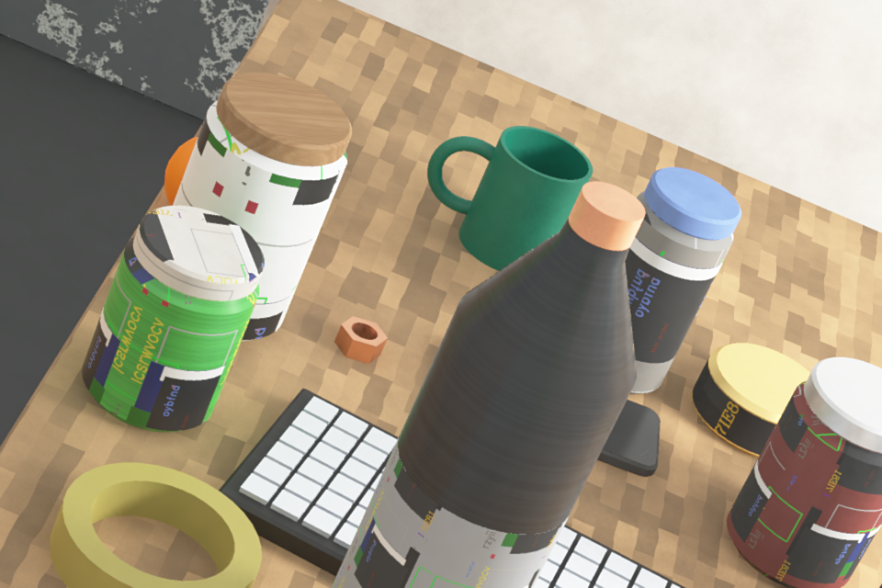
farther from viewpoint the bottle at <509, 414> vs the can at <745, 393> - the can
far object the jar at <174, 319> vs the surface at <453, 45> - the surface at <453, 45>
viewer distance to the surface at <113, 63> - 3.38 m
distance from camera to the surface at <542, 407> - 1.12 m
